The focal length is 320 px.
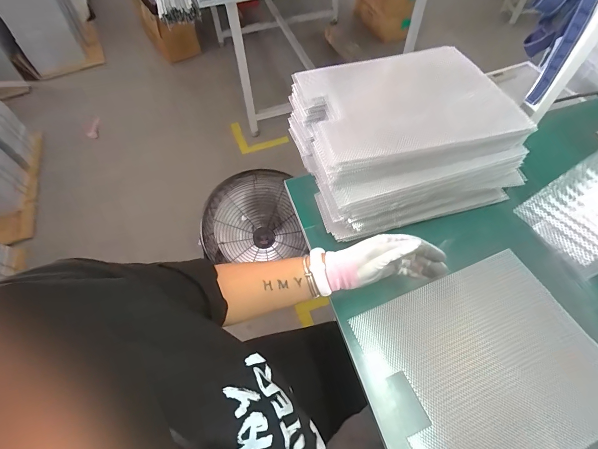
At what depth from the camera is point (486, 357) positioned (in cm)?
50.8

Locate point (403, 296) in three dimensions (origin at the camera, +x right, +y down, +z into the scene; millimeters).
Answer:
(177, 122, 544)

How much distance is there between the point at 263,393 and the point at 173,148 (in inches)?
74.97

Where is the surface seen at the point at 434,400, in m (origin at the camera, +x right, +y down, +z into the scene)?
(0.202, 0.264, 0.477)

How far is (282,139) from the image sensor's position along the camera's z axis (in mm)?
1801

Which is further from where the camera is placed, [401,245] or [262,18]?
[262,18]

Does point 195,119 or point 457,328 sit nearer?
point 457,328

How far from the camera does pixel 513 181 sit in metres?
0.583

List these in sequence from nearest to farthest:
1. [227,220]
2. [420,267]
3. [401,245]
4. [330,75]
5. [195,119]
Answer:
[401,245]
[420,267]
[330,75]
[227,220]
[195,119]

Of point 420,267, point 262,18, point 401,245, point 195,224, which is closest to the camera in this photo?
point 401,245

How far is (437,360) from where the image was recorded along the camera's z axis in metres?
0.507

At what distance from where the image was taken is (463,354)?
513mm

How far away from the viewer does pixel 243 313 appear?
0.464 m

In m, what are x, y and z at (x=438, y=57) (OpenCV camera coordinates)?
(0.270, -0.323, 0.618)

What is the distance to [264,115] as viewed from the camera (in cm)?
175.8

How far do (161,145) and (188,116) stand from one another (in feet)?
0.830

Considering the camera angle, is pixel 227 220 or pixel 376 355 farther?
pixel 227 220

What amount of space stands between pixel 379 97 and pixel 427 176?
230mm

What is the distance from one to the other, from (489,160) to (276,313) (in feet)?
3.208

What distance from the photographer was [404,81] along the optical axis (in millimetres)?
638

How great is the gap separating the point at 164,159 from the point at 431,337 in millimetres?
1892

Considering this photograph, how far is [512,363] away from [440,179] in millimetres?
315

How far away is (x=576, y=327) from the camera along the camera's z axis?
0.496 meters
